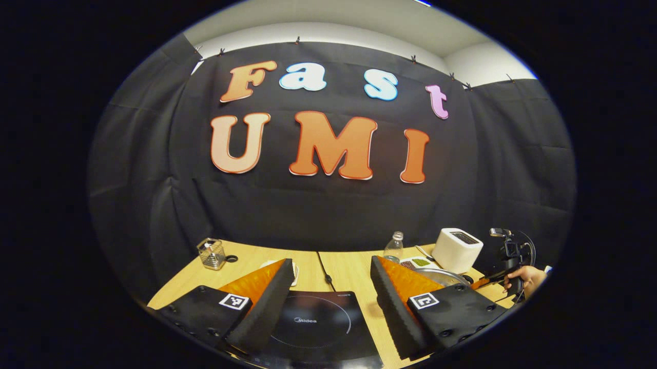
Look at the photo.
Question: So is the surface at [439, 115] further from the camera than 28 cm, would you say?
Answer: Yes

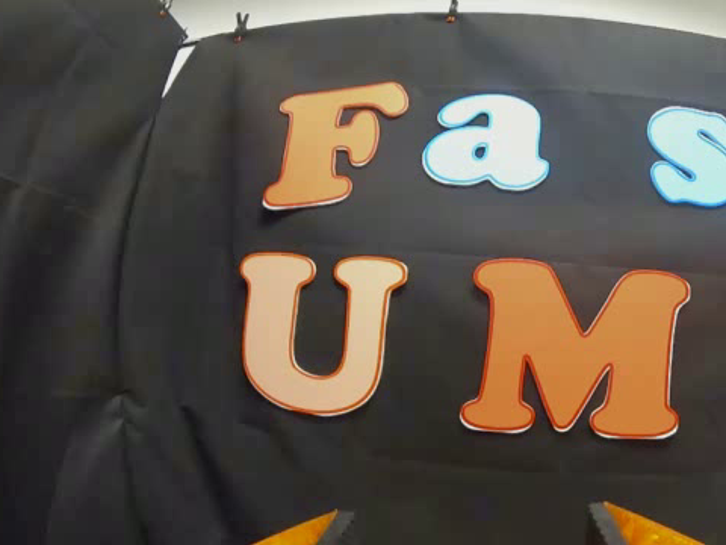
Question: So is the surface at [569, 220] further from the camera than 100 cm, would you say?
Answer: No

